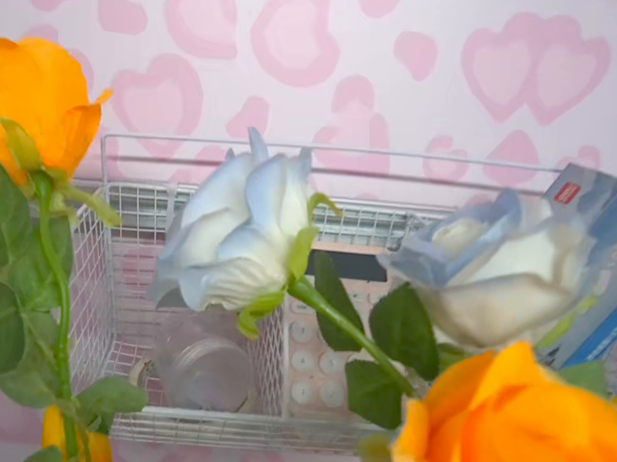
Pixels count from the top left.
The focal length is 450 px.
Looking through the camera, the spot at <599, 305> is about 0.296 meters away.
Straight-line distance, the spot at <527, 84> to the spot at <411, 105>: 0.095 meters.
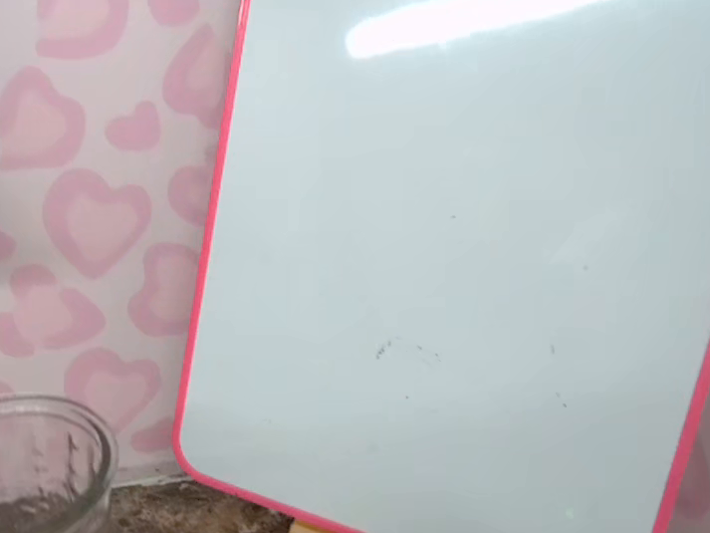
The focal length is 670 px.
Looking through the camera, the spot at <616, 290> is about 0.380 meters away.
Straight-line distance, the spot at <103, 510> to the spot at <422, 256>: 0.224 meters.
